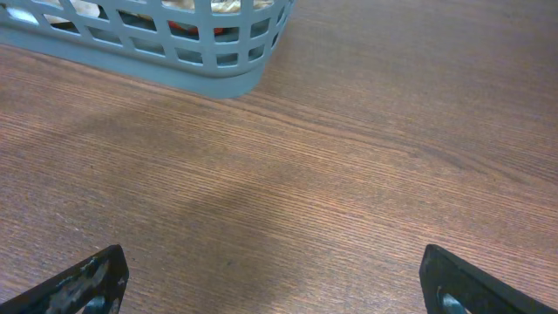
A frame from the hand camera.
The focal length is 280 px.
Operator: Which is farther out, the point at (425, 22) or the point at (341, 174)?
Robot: point at (425, 22)
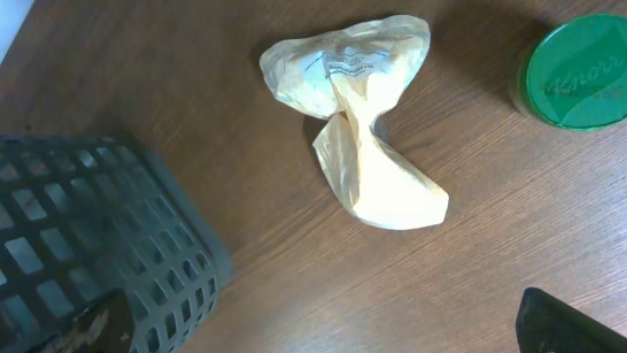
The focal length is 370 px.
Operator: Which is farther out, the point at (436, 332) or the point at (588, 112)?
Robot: point at (436, 332)
